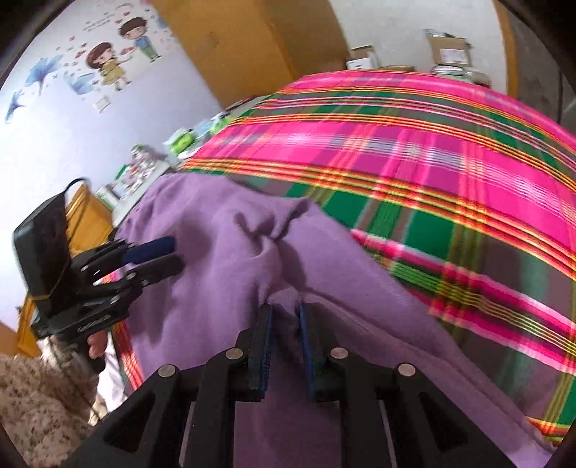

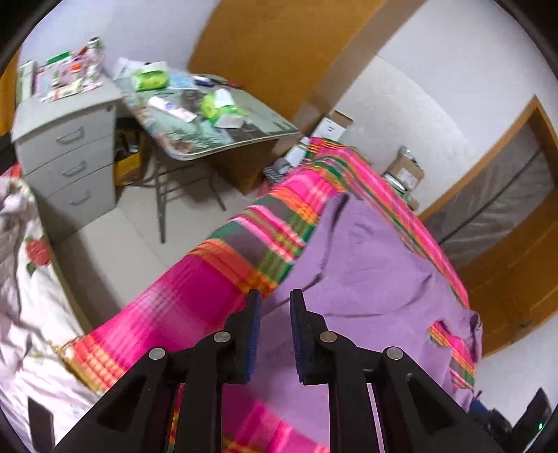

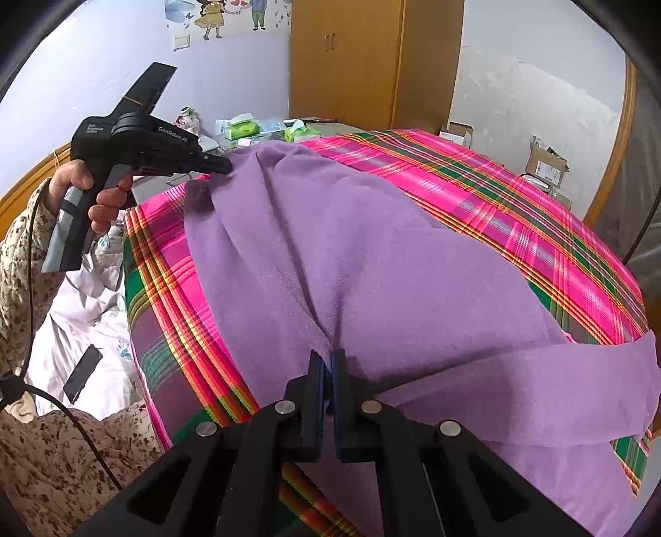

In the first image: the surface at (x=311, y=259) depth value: 15.9 cm.
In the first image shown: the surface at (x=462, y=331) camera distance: 9.7 cm.
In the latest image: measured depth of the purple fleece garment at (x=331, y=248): 17.8 cm.
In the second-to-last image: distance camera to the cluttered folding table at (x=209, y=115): 54.2 cm.
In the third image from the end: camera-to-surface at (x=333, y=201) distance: 19.3 cm.
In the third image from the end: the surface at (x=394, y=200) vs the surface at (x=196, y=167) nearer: The surface at (x=394, y=200).
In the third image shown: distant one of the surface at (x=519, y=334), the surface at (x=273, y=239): The surface at (x=273, y=239).
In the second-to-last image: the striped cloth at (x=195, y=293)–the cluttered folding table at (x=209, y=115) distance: 57.7 cm.
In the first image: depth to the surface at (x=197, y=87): 116.9 cm.
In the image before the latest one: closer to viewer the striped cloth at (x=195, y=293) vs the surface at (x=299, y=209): The striped cloth at (x=195, y=293).
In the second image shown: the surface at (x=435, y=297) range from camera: 32.0 cm.
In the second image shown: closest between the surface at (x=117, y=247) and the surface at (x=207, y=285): The surface at (x=207, y=285).
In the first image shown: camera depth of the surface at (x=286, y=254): 16.9 cm.
